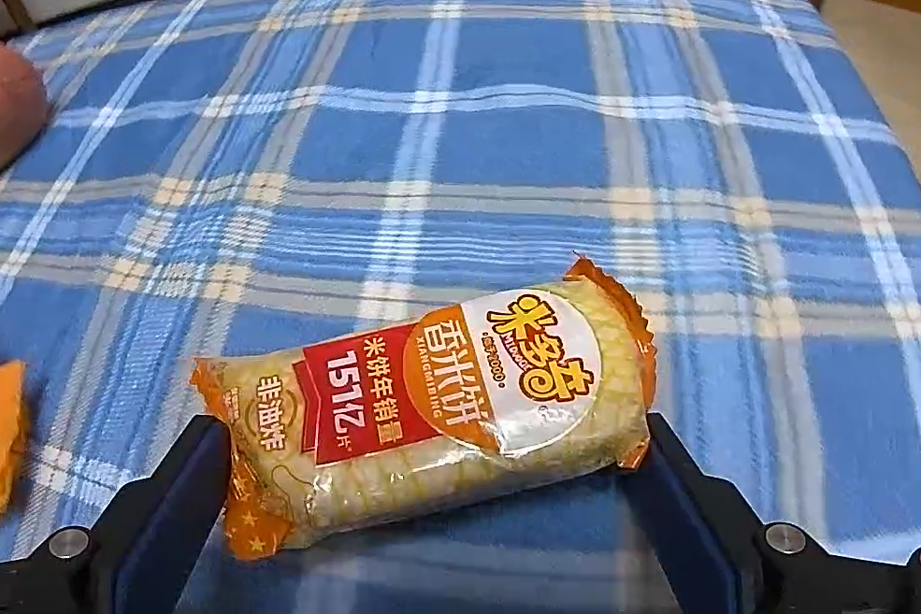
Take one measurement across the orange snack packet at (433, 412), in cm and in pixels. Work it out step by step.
True size ≈ 3.5 cm
Edges: (411, 322), (456, 505)
Size in pixels = √((456 − 411)² + (505 − 322)²) = 188 px
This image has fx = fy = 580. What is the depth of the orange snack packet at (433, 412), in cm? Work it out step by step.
Distance = focal length × true size / size in pixels = 580 × 3.5 / 188 = 10.8 cm
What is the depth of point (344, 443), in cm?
9.7
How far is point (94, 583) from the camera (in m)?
0.06
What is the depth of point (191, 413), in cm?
13.4
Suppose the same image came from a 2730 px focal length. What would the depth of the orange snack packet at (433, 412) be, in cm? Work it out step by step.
Distance = focal length × true size / size in pixels = 2730 × 3.5 / 188 = 50.8 cm
